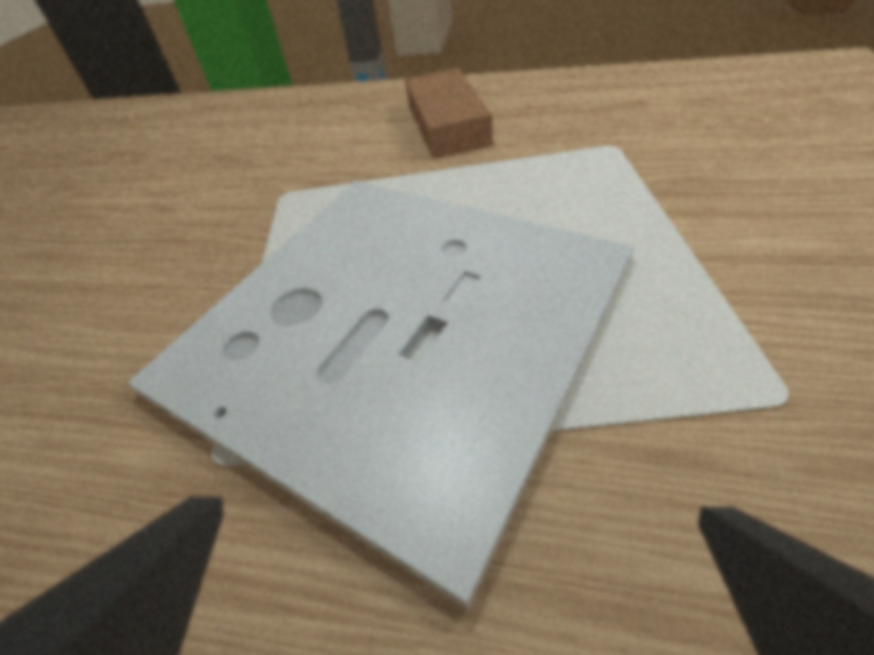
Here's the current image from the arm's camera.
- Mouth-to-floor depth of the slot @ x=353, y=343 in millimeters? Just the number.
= 5
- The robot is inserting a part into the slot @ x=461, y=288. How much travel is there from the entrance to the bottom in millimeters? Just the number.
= 3
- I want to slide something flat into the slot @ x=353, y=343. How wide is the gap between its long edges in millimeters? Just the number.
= 16
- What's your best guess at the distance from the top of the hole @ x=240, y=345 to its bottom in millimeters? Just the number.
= 4
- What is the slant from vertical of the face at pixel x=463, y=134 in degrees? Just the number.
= 0
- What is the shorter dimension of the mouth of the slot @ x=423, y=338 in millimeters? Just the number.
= 13
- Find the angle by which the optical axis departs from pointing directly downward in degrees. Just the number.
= 42
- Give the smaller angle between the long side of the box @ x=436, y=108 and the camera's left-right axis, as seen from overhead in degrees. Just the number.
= 77
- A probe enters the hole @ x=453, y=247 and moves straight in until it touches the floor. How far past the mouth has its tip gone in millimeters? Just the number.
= 4
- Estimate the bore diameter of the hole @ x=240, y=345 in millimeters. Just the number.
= 21
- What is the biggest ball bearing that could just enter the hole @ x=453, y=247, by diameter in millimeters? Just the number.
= 16
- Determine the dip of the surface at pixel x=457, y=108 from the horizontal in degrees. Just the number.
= 0
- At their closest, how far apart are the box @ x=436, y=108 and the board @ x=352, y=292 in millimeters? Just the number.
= 64
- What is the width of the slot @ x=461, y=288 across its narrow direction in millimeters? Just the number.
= 11
